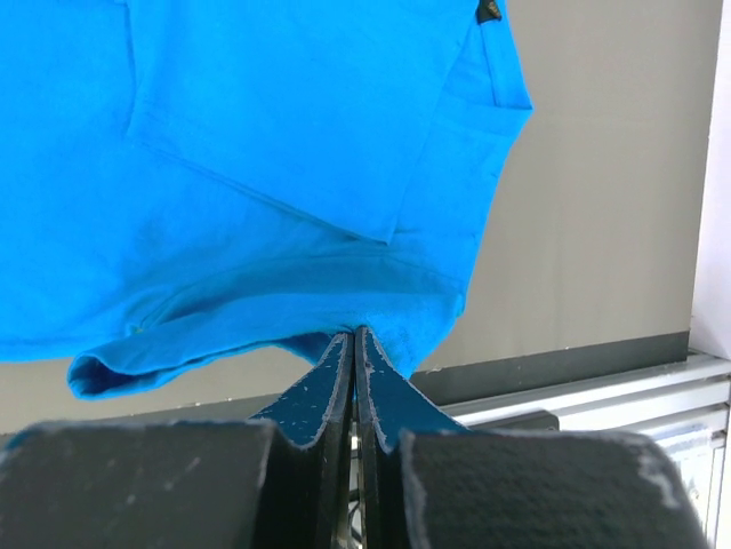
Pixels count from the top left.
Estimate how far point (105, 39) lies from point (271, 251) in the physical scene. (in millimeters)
139
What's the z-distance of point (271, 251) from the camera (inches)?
10.7
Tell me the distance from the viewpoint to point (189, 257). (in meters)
0.258
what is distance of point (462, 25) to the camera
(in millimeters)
282
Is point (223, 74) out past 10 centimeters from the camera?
Yes.
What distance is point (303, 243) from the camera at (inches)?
10.9
